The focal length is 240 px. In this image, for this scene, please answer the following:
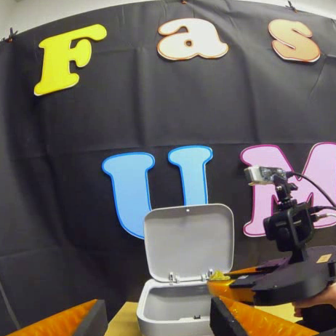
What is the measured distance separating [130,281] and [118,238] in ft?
0.63

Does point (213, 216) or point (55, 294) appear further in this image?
point (55, 294)

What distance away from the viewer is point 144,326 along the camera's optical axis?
332mm

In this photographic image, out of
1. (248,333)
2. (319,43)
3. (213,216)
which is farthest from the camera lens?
(319,43)

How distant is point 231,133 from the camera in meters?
0.68

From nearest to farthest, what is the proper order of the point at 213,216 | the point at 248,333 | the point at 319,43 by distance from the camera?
the point at 248,333 < the point at 213,216 < the point at 319,43

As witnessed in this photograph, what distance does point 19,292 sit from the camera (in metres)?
0.61

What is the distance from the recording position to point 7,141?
684 millimetres

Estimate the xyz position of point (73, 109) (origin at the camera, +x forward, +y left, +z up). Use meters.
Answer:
(0.712, 0.309, 0.229)

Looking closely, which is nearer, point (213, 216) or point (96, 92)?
point (213, 216)

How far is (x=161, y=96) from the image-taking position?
70.7 centimetres

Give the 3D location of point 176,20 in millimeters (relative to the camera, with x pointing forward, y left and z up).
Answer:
(712, -43, 632)

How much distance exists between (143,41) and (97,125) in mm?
384

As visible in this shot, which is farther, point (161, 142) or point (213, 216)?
point (161, 142)

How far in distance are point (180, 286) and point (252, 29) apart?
0.97m

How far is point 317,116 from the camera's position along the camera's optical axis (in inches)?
24.96

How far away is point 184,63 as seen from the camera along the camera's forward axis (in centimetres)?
70.9

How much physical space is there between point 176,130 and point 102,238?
1.535 ft

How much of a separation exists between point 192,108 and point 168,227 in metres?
0.42

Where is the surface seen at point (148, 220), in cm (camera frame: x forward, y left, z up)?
(47.1, 4.1, -12.4)

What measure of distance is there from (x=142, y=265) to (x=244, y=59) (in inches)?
33.86

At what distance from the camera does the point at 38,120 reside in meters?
0.71

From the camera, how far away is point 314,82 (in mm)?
640
